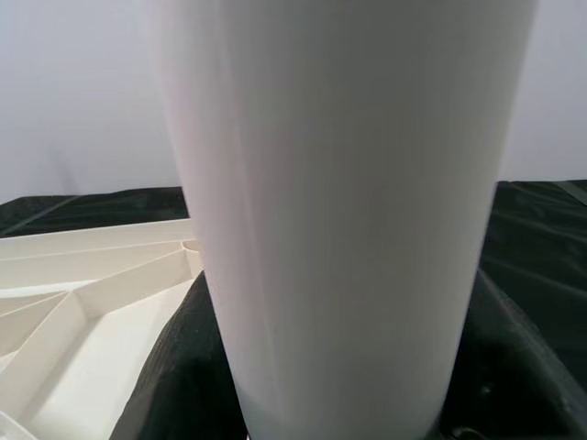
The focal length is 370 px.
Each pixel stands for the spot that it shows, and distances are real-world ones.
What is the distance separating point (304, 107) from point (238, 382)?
0.05 meters

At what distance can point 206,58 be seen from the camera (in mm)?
42

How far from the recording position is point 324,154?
0.142ft

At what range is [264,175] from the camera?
0.05 meters

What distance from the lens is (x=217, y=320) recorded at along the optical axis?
0.201 feet

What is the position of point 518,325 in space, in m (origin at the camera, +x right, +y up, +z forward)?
(0.037, -0.018, 0.061)

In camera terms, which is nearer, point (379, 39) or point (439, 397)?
point (379, 39)

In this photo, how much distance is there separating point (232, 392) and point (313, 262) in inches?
1.17

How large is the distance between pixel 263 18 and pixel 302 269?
0.03m

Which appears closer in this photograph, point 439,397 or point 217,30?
point 217,30

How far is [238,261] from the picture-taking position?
0.178 ft

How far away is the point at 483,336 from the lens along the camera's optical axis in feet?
0.19

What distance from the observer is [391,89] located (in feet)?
0.13

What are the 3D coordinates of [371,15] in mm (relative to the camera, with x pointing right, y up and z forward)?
(8, 21, 38)

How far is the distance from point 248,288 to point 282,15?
3.6 centimetres

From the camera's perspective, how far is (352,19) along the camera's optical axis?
3.8 cm

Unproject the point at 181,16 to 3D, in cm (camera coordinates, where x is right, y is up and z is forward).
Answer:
(-1.3, 2.3, 4.1)

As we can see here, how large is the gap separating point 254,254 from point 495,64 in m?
0.04

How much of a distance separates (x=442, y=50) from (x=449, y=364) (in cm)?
4.7

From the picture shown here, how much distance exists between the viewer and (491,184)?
0.179ft
